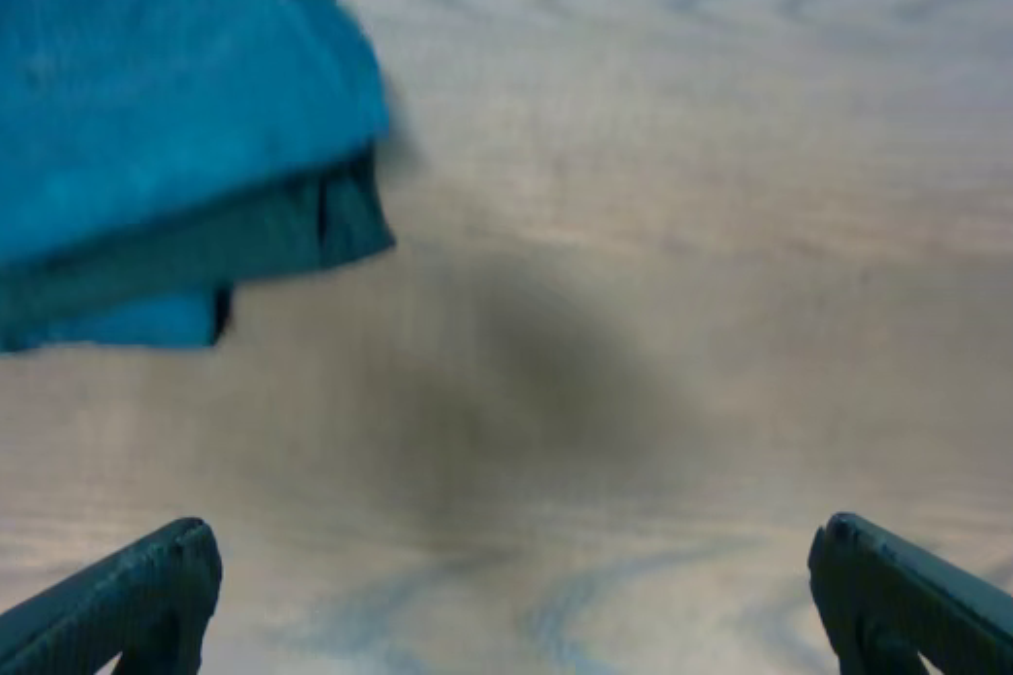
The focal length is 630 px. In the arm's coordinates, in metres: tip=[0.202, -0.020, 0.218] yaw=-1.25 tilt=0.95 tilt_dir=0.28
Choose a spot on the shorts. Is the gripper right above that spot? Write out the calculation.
Shorts: at (107, 111)
Spot straight below the gripper: (490, 629)
Offset right in the image ≈ -0.198 m
Offset up in the image ≈ 0.226 m
Image right, in the arm's axes = (cos(yaw), sin(yaw)) = (cos(-1.25), sin(-1.25)) = (0.315, -0.949)
Image up, in the arm's axes = (-sin(yaw), cos(yaw)) = (0.949, 0.315)
Move = offset right × image right + offset up × image up = -0.198 × (0.315, -0.949) + 0.226 × (0.949, 0.315) = (0.152, 0.259) m
Target = tip + move = (0.202, -0.020) + (0.152, 0.259) = (0.354, 0.239) m
Distance to move = √(0.152² + 0.259²) = 0.300 m
Lined up (within 0.02 m)? 0.300 ≥ 0.02, so no
